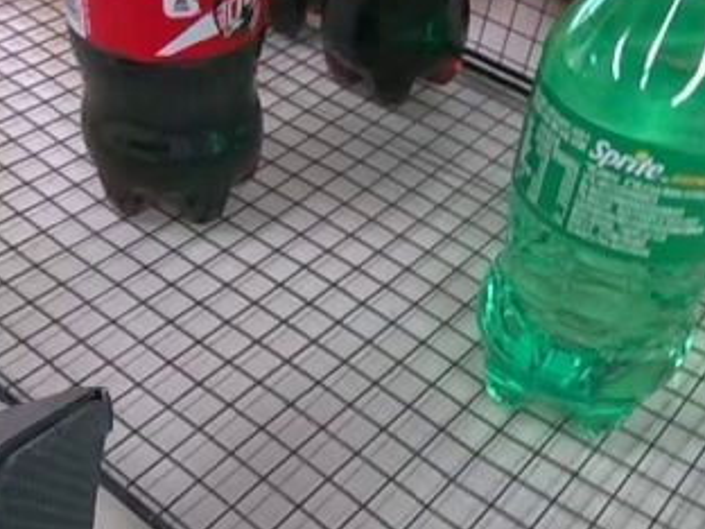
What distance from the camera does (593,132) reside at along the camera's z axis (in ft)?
0.689

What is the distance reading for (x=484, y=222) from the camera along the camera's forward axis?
13.80 inches

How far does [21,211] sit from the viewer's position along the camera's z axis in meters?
0.326

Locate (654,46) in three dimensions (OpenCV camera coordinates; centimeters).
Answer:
(6.6, -4.7, 20.3)

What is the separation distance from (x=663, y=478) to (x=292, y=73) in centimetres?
24.5

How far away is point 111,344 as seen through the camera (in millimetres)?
281

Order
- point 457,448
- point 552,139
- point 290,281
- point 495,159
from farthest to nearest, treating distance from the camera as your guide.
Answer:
point 495,159
point 290,281
point 457,448
point 552,139

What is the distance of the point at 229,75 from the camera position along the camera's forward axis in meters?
0.297

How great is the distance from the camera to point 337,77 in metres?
0.415

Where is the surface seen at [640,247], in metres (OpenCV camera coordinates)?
(0.071, -0.004, 0.223)

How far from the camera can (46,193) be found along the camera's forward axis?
33.6 centimetres

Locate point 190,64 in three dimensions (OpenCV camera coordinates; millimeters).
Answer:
(-51, -62, 286)

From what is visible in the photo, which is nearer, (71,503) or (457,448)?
(71,503)

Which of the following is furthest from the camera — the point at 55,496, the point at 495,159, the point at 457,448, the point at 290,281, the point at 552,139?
the point at 495,159

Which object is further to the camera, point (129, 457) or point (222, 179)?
point (222, 179)

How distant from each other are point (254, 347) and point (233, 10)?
0.344 ft

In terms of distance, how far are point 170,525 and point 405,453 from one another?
0.072m

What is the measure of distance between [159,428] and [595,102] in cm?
14.9

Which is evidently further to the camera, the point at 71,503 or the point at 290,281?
the point at 290,281

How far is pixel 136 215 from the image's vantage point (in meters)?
0.332

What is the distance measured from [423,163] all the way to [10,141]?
0.167 meters

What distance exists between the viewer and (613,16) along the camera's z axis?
0.681 feet
